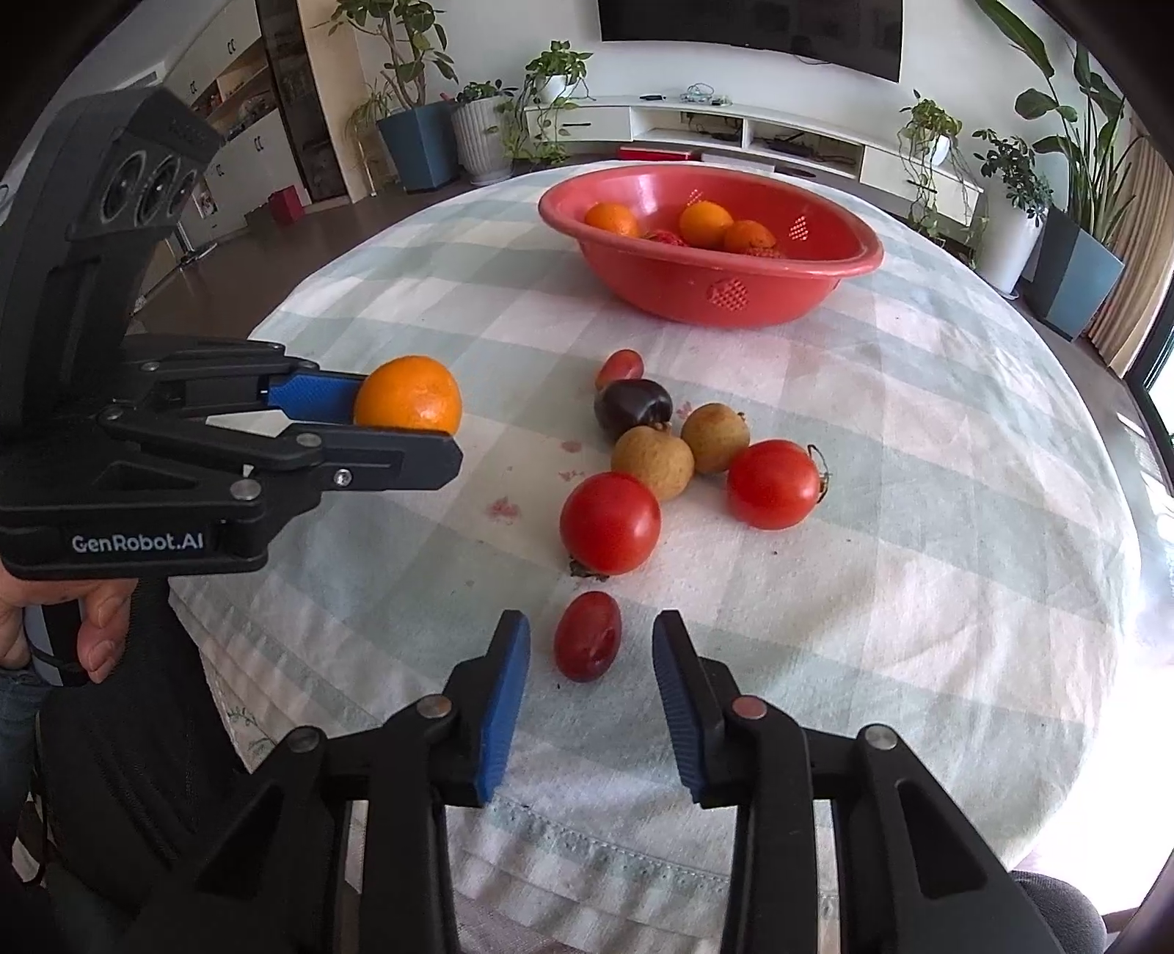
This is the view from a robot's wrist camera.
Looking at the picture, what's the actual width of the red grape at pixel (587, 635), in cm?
1.9 centimetres
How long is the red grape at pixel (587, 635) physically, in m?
0.028 metres
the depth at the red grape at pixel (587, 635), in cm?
12.3 centimetres
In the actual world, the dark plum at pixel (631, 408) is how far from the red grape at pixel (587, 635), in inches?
3.3 inches
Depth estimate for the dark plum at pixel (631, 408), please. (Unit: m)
0.164 metres
